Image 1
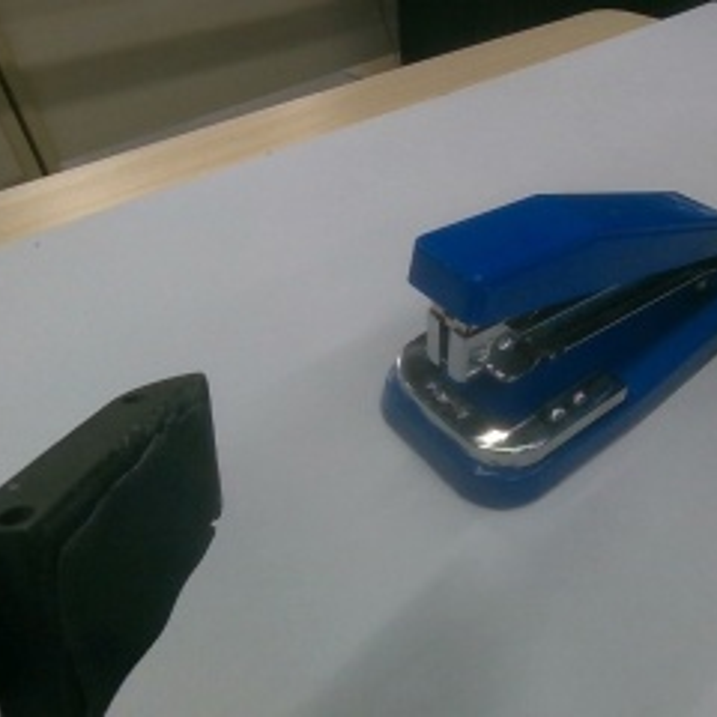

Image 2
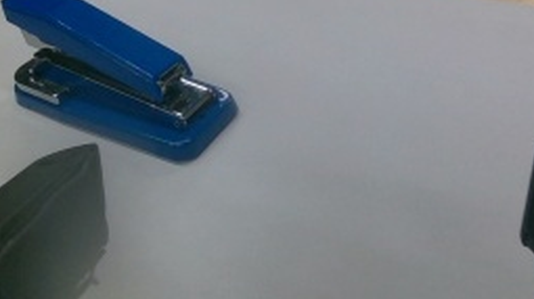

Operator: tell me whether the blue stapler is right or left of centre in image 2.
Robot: Left
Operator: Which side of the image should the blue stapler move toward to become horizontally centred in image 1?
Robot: Left
